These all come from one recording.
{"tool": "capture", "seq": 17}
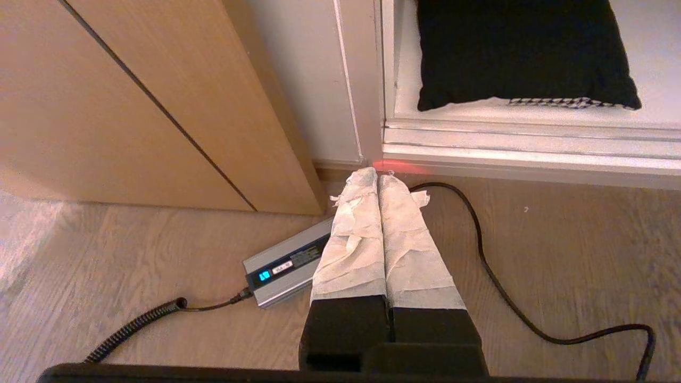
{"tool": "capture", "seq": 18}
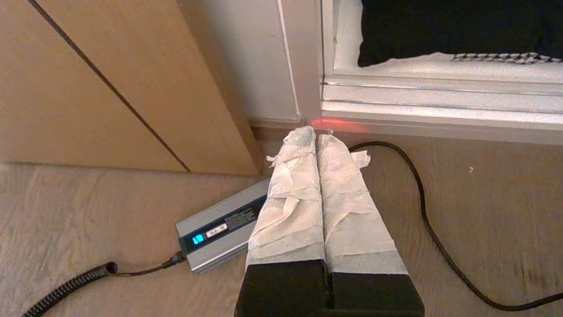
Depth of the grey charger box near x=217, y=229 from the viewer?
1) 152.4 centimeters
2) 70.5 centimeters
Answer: 2) 70.5 centimeters
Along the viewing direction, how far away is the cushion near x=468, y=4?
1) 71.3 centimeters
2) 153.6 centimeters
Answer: 1) 71.3 centimeters
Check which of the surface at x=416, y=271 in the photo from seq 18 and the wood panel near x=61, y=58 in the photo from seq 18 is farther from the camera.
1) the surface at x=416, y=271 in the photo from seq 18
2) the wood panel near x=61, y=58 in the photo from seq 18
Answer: 1) the surface at x=416, y=271 in the photo from seq 18
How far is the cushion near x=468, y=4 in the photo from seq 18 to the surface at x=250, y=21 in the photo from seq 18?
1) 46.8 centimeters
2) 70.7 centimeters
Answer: 1) 46.8 centimeters
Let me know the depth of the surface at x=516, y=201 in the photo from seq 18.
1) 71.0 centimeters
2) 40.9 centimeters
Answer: 1) 71.0 centimeters
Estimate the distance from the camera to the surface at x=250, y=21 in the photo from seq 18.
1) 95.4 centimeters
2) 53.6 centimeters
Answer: 2) 53.6 centimeters
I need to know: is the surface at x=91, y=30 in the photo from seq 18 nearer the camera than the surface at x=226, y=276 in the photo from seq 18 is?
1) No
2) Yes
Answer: 2) Yes
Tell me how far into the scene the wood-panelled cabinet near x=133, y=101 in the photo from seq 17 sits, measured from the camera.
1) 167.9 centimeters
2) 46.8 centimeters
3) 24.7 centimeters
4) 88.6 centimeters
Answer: 2) 46.8 centimeters
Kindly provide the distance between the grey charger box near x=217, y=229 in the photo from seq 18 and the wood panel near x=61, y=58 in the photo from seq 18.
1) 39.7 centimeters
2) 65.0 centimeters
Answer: 1) 39.7 centimeters
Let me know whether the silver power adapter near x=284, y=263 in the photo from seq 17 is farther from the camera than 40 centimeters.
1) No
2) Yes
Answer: 2) Yes
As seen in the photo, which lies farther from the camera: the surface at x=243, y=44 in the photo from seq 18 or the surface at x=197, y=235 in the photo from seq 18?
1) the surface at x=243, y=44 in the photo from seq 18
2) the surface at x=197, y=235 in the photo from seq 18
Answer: 2) the surface at x=197, y=235 in the photo from seq 18
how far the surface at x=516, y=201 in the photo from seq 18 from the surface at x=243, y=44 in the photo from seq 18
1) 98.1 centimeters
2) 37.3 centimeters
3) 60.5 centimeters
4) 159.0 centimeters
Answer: 3) 60.5 centimeters
